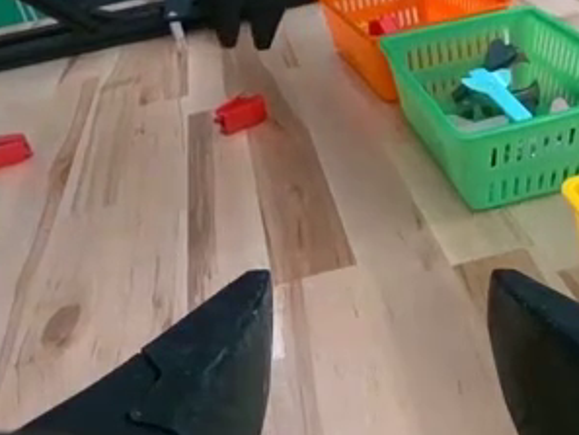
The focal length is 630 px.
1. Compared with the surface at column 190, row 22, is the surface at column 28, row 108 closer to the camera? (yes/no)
yes
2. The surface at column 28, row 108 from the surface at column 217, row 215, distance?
about 29.6 cm
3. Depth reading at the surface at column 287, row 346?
about 29.0 cm
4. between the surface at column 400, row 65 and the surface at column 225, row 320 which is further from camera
the surface at column 400, row 65
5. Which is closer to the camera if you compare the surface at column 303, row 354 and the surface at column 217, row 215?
the surface at column 303, row 354
